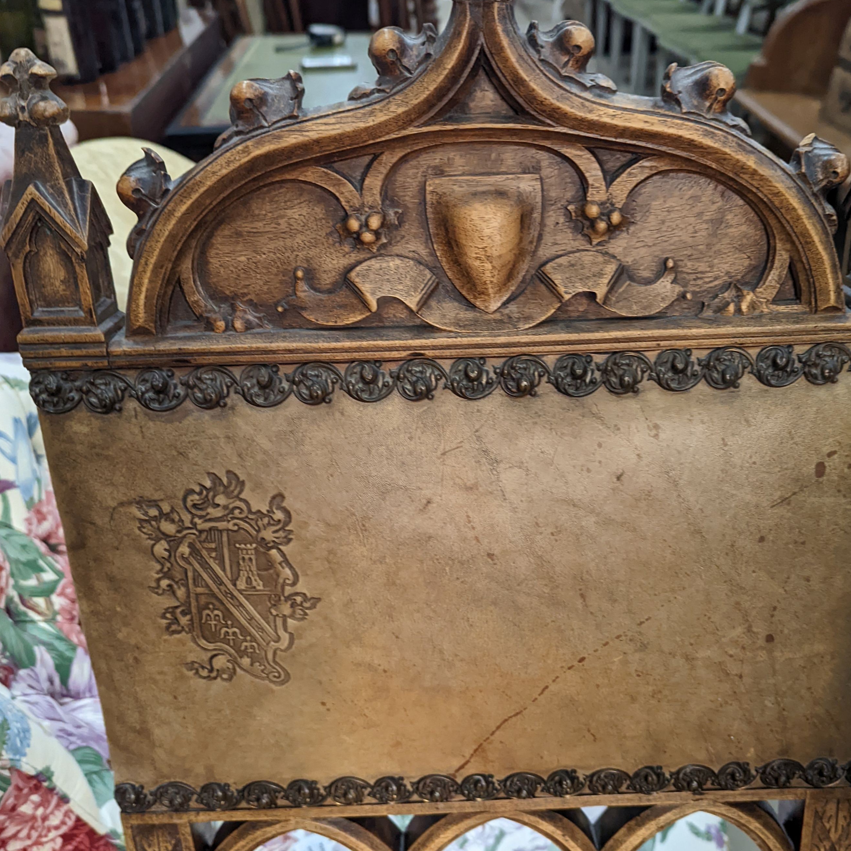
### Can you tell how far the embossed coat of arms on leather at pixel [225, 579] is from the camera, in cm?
approximately 79.6 centimeters

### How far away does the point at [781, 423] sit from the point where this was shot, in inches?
approximately 30.3 inches

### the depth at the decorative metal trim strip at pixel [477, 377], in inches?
approximately 29.8 inches

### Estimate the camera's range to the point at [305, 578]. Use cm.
approximately 79.7 centimeters

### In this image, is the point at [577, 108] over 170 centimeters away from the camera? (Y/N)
N

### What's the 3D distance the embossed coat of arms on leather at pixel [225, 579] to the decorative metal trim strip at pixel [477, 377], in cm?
approximately 18.9 centimeters

